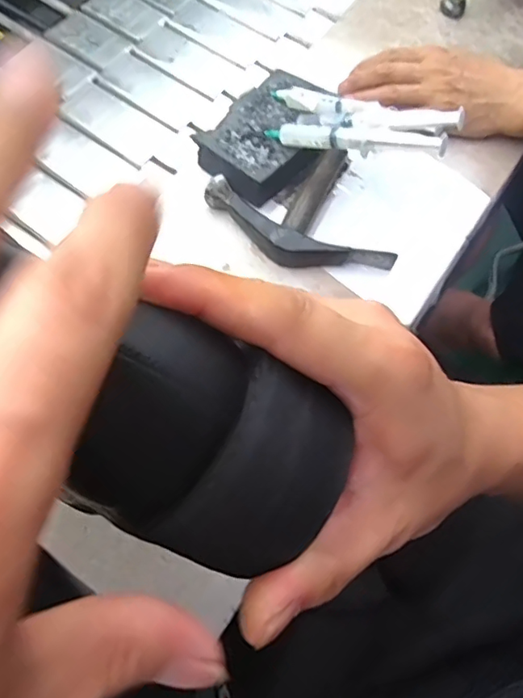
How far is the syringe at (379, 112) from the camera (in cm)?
43.6
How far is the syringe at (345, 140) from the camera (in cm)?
42.4
